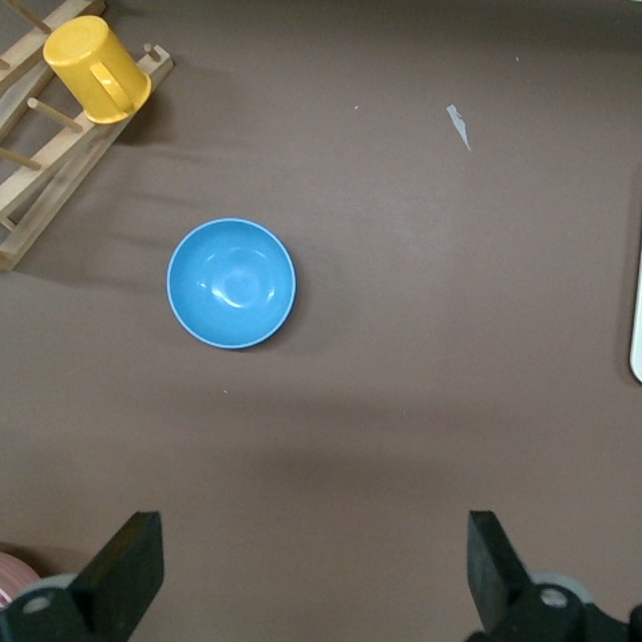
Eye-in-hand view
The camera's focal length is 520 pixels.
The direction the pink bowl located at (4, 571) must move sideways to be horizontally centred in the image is right.
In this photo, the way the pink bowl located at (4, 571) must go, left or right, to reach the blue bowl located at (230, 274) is right.
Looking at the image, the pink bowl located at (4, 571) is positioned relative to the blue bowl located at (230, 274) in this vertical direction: down.
